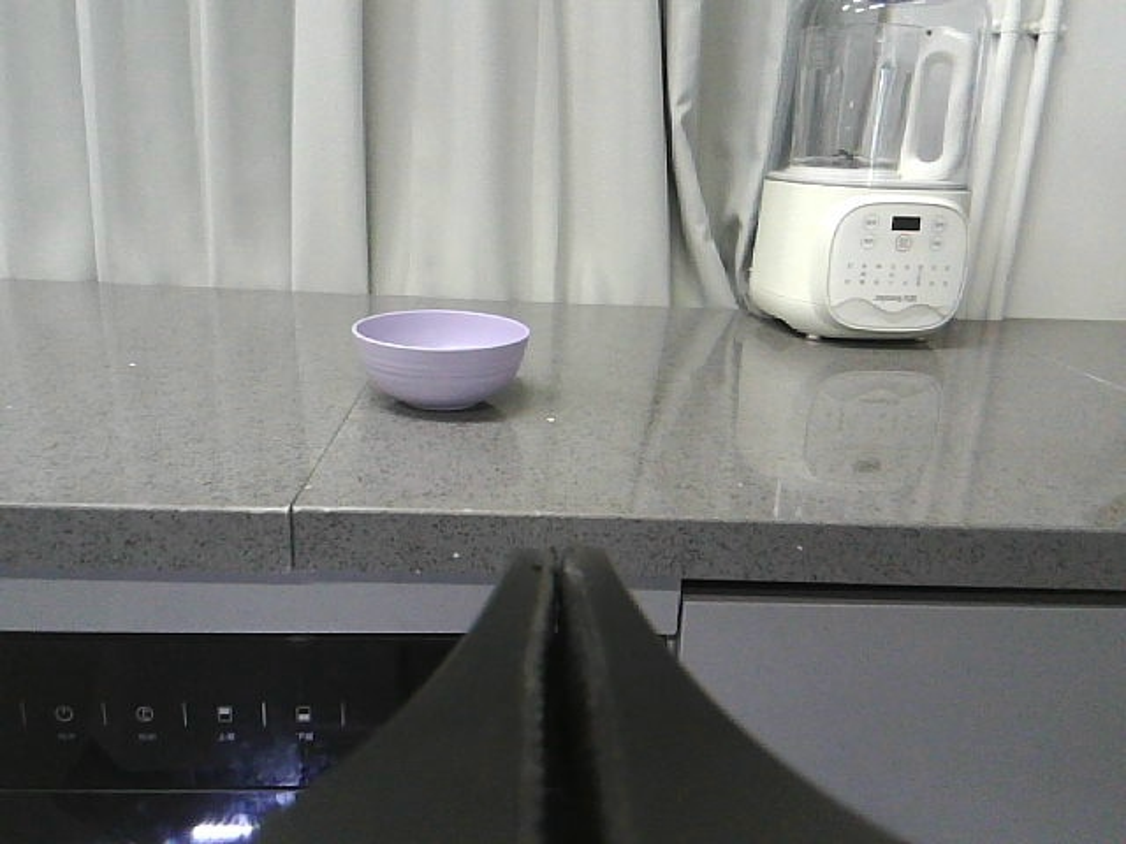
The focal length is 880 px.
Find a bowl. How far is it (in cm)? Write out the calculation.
Position in the image: (431, 359)
Edge pixels: (361, 360), (521, 360)
Size in the image = 521 - 361 = 160 px
True size ≈ 11.6 cm
Depth = focal length × true size / size in the image = 880 × 11.6 / 160 = 63.8 cm
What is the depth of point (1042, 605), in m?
0.537
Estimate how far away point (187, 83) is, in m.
1.036
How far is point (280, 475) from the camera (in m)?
0.531
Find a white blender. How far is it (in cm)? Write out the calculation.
Position in the image: (862, 241)
Edge pixels: (783, 158), (967, 174)
Size in the image = √((967 - 783)² + (174 - 158)²) = 185 px
True size ≈ 20.4 cm
Depth = focal length × true size / size in the image = 880 × 20.4 / 185 = 97.0 cm
